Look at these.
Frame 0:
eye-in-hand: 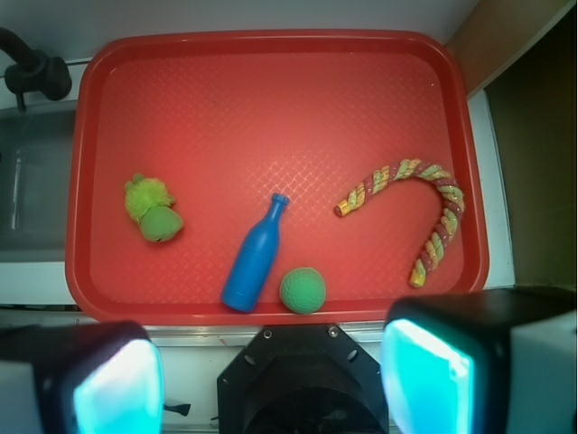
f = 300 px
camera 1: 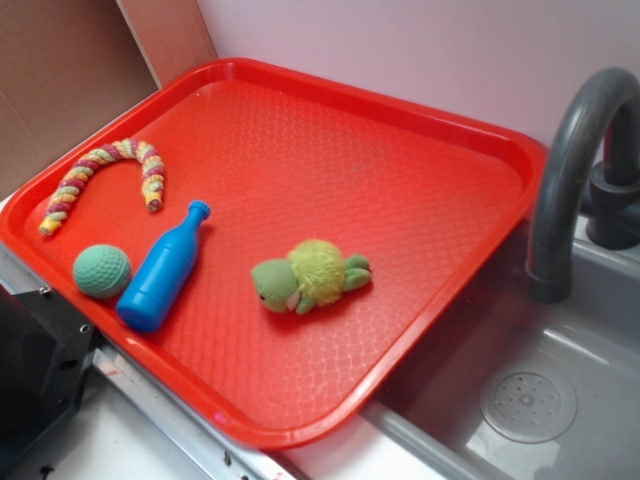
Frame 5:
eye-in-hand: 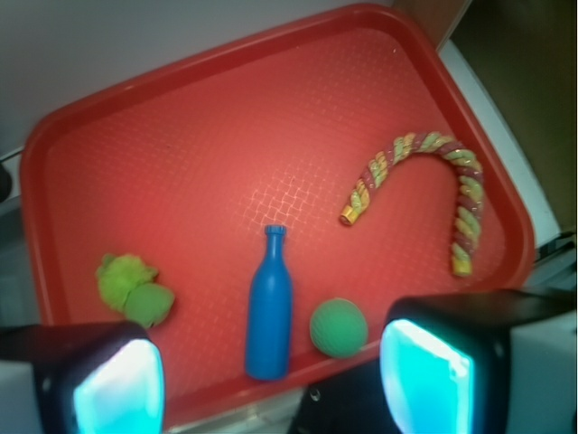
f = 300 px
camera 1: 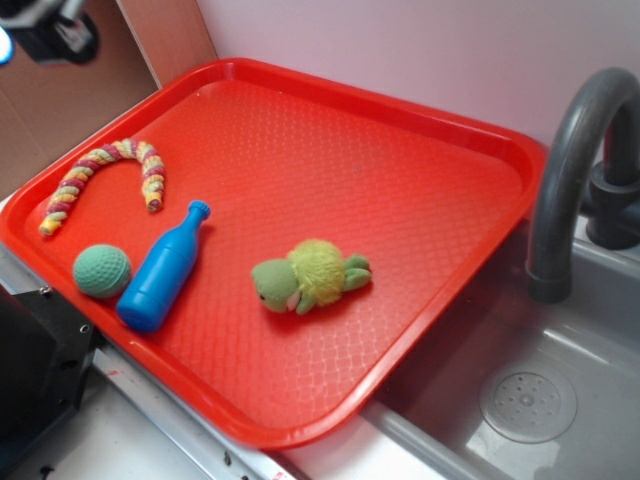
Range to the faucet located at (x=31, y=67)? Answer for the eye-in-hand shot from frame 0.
Around 0.272 m
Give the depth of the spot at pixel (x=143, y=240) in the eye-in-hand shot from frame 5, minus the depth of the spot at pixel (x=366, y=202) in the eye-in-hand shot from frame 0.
-0.047 m
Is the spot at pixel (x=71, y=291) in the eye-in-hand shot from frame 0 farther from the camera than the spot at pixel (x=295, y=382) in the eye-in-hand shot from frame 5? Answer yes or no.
Yes
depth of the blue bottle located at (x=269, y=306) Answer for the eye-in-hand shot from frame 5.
Around 0.215 m
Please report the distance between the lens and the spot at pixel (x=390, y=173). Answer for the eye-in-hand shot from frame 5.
Around 0.261 m
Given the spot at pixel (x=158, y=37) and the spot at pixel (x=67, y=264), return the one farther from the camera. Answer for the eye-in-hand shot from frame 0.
The spot at pixel (x=158, y=37)
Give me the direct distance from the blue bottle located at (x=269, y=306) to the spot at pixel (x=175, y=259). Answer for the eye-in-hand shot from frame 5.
Around 0.092 m
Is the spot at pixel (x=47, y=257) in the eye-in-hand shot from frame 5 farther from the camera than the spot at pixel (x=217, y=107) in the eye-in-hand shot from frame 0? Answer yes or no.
No
